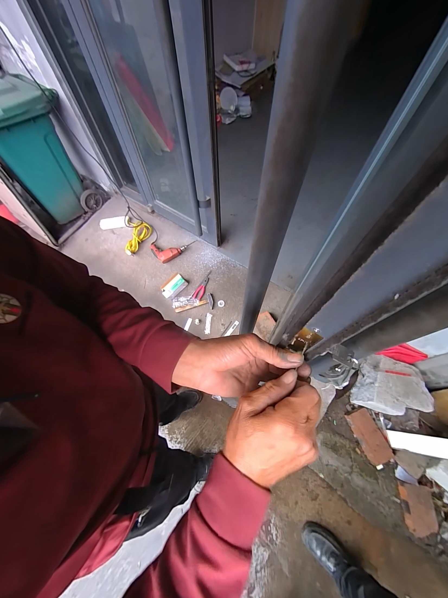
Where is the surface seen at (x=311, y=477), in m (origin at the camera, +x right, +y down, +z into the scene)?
(0.398, 0.807, 0.947)

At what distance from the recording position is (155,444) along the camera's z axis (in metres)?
0.393

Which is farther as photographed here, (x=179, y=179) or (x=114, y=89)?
(x=179, y=179)

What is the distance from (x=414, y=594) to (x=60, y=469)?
1.380 metres

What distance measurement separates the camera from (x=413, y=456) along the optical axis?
2.900ft

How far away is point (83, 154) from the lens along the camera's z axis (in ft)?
3.807

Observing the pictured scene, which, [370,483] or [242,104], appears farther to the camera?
[242,104]

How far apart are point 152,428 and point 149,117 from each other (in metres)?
1.767

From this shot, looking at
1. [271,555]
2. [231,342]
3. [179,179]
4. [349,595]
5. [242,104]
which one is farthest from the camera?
[242,104]

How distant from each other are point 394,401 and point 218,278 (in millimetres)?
999

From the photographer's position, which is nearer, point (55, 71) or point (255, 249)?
point (255, 249)

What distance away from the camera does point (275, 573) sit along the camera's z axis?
81.0cm

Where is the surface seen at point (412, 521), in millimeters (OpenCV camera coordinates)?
(737, 869, 815)

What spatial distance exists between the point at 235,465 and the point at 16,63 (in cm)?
164.8

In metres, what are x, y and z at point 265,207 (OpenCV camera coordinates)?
(0.040, -0.087, 0.198)

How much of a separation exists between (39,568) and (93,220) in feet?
5.168

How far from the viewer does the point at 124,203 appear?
138.0 cm

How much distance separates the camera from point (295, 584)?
2.589 feet

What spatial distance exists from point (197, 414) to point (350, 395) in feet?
2.558

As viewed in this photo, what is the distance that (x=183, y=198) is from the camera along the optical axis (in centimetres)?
118.9

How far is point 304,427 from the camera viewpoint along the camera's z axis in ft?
0.642

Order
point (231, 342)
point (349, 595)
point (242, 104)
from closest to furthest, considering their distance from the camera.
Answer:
1. point (231, 342)
2. point (349, 595)
3. point (242, 104)

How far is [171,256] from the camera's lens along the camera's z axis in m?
1.258
